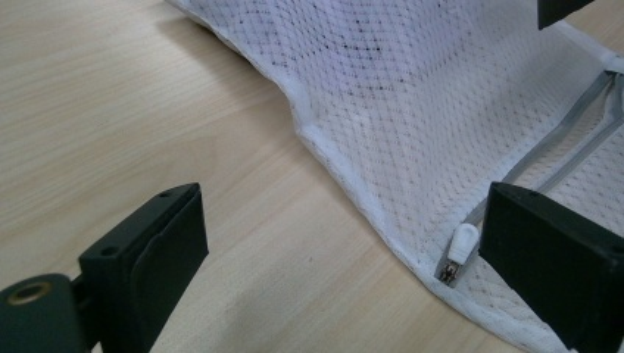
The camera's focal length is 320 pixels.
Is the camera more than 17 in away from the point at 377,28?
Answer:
no
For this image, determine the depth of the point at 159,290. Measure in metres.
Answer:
~0.071 m
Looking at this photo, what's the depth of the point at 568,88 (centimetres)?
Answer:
~24.0 cm
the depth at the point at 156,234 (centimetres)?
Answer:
~7.1 cm
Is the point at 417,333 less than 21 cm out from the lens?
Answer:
yes
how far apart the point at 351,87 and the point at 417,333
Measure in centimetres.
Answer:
~14.7 cm
